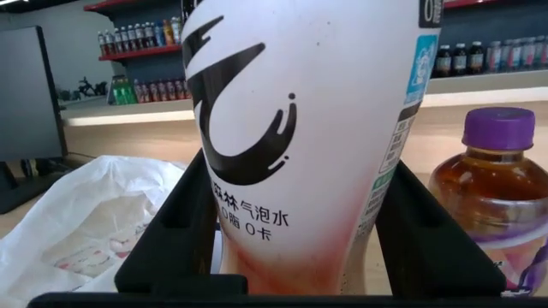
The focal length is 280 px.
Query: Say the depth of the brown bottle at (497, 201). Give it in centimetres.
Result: 14.5 cm or so.
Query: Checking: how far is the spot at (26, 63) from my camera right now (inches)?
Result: That's 24.2 in.
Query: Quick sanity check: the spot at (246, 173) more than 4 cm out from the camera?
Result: yes
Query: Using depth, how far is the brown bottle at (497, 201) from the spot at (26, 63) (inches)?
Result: Looks like 33.1 in.
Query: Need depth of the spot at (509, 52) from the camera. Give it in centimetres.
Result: Maybe 117.2 cm.
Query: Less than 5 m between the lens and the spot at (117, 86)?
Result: yes
